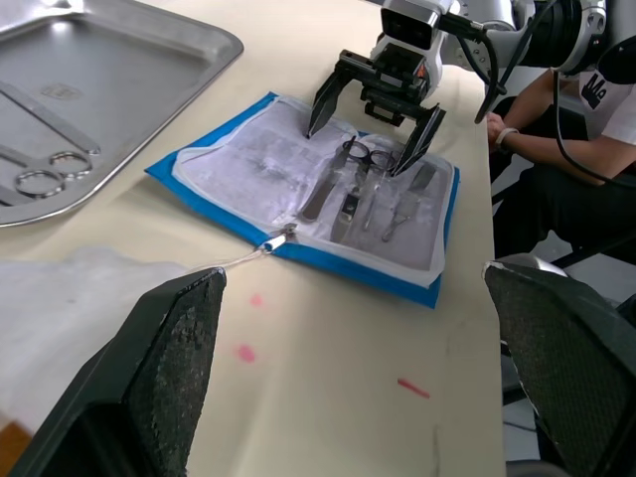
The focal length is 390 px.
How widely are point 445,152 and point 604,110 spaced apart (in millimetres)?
761

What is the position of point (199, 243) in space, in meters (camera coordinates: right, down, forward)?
(-0.065, 0.004, 0.211)

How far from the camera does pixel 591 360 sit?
2.50 inches

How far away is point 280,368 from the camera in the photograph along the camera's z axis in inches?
6.96

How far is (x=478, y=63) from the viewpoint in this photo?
31.9cm

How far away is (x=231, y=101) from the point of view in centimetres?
32.6

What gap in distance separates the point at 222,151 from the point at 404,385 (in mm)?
187

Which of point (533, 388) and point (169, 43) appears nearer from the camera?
point (533, 388)

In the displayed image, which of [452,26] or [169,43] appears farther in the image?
[169,43]

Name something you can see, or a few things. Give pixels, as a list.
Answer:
- thin zip-pull cord [251, 255]

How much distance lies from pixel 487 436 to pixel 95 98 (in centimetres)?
32.9

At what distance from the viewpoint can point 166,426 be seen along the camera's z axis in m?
0.064

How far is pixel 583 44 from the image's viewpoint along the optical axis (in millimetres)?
346

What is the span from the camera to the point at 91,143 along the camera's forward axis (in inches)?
9.69

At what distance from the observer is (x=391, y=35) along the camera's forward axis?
0.307m

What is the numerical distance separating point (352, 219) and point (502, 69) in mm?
254

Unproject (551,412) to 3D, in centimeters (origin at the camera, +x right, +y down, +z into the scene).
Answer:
(4.5, 3.4, 7.4)

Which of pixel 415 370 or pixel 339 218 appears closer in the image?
pixel 415 370
